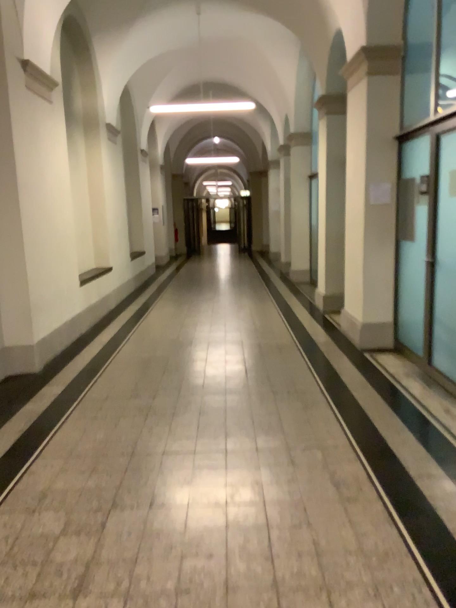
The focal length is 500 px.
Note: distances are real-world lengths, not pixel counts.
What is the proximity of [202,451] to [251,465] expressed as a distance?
36 centimetres

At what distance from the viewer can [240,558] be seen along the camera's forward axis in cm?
218

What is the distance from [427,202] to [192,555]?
11.3ft

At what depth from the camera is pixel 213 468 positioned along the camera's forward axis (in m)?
2.95

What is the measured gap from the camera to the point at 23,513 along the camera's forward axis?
2.56m

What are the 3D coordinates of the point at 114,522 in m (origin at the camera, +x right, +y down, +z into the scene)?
(-0.55, 1.11, 2.47)

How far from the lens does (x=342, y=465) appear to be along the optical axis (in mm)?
2932

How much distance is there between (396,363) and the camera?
482 centimetres

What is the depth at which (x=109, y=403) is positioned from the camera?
397cm

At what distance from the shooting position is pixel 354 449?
10.3ft

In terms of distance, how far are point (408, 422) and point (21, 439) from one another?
8.72ft

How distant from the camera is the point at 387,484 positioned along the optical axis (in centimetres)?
272

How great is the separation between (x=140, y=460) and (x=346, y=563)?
139cm

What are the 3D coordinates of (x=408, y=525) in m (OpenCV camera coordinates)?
(0.86, 1.08, 2.38)

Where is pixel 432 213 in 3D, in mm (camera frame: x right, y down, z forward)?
(1756, -715, 4301)

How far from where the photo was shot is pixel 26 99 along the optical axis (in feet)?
15.9

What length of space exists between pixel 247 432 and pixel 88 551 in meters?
1.39
